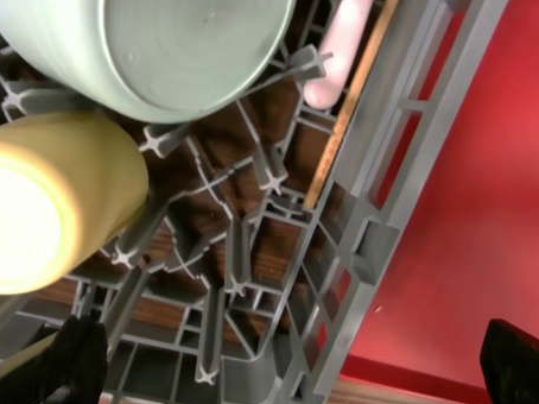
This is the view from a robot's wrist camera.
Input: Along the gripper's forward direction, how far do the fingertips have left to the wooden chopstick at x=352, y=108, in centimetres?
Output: about 16.0 cm
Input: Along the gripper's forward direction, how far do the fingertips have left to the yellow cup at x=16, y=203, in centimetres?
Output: about 4.5 cm
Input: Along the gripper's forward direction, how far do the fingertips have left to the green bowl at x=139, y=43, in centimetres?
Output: about 6.2 cm
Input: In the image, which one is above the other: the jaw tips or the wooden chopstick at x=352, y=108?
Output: the wooden chopstick at x=352, y=108
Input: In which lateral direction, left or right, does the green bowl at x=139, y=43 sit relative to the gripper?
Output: left
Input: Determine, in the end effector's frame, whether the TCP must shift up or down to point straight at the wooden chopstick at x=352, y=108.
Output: up
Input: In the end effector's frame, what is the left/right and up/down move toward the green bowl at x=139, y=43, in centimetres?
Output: left 4.9 cm, up 6.4 cm
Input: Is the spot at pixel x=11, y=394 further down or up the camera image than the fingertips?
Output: down
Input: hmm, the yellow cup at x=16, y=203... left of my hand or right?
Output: left
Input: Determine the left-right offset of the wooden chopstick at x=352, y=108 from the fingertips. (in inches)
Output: right 1.4 in
